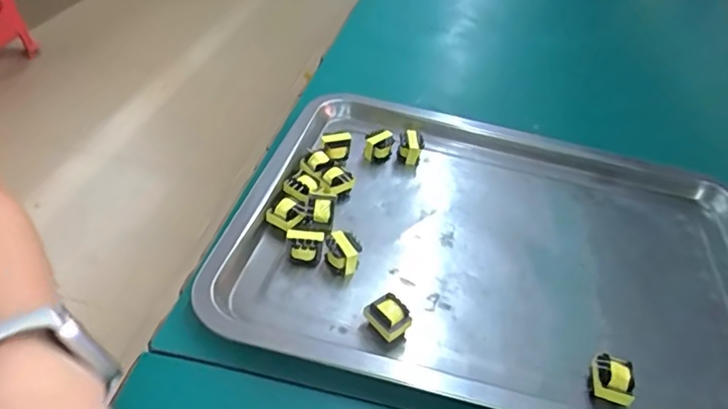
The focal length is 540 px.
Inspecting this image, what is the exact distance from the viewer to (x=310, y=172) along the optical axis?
415mm

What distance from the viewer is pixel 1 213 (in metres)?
0.32

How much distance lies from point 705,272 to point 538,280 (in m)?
0.13

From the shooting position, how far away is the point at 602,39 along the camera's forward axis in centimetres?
74.3

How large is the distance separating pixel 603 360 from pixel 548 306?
57 mm

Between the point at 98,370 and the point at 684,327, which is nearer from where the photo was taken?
the point at 98,370

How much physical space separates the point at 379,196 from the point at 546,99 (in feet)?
2.06

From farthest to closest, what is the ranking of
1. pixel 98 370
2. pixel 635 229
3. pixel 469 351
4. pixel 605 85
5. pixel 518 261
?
pixel 605 85, pixel 635 229, pixel 518 261, pixel 469 351, pixel 98 370

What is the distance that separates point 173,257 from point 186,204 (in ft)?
0.67

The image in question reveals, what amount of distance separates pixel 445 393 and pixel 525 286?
0.12 m

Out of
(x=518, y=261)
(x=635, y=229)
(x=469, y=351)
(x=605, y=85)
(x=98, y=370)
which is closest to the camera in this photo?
(x=98, y=370)

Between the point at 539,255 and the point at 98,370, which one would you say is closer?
the point at 98,370

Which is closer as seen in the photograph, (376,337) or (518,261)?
(376,337)

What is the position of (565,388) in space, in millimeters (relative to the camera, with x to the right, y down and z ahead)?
(113, 104, 304)

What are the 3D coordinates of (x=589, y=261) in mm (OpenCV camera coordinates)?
(164, 42, 393)

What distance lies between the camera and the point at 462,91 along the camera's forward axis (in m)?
1.01

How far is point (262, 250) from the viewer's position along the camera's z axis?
374 millimetres

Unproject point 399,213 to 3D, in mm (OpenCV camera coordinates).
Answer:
(27, 7, 413)

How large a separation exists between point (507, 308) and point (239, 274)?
0.581 ft

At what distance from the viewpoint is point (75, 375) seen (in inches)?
9.03

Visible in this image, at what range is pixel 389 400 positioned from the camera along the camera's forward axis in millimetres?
294

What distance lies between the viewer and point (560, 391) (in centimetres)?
30.2

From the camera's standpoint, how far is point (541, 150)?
0.47 metres
